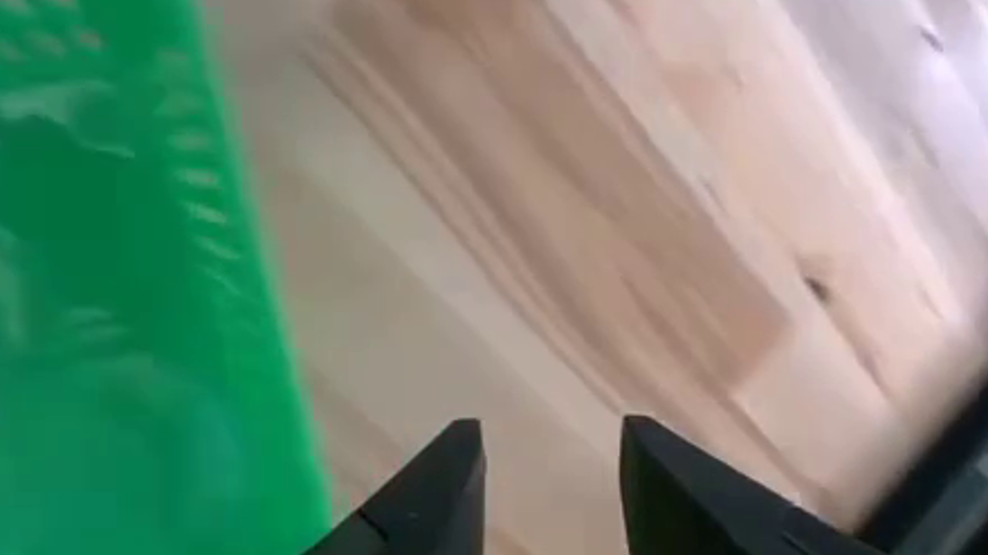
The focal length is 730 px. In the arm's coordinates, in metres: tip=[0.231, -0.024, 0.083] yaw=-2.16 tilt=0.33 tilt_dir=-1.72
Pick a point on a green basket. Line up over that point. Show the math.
Green basket: pixel (34, 432)
Where the gripper would land: (420, 317)
Gap right in the picture ≈ -0.095 m
Gap up in the picture ≈ -0.021 m
Picture right, in the arm's axes = (cos(yaw), sin(yaw)) = (cos(-2.16), sin(-2.16)) = (-0.556, -0.831)
Picture up, in the arm's axes = (-sin(yaw), cos(yaw)) = (0.831, -0.556)
Move = gap right · picture right + gap up · picture up = -0.095 · (-0.556, -0.831) + (-0.021) · (0.831, -0.556) = (0.035, 0.091) m
New position = tip + move = (0.231, -0.024) + (0.035, 0.091) = (0.266, 0.067) m
Distance to move = √(0.035² + 0.091²) = 0.097 m
Lined up to begin with (within 0.02 m)? 0.097 ≥ 0.02, so no
